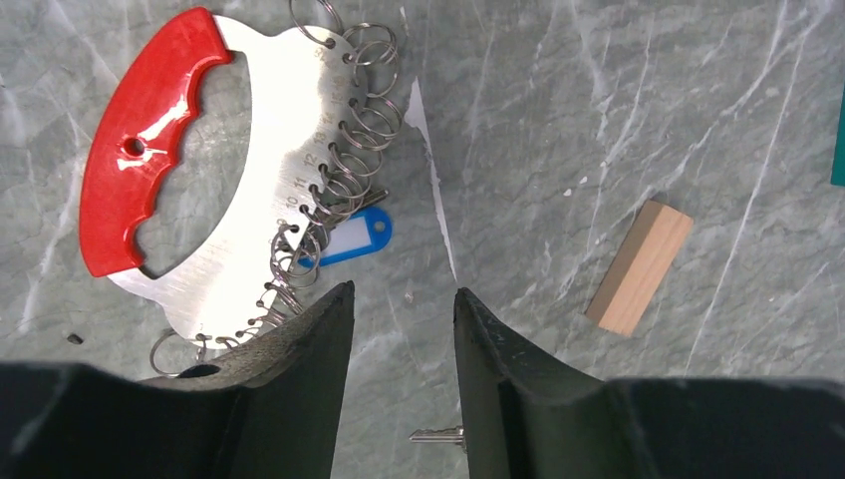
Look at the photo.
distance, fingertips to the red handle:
0.121 m
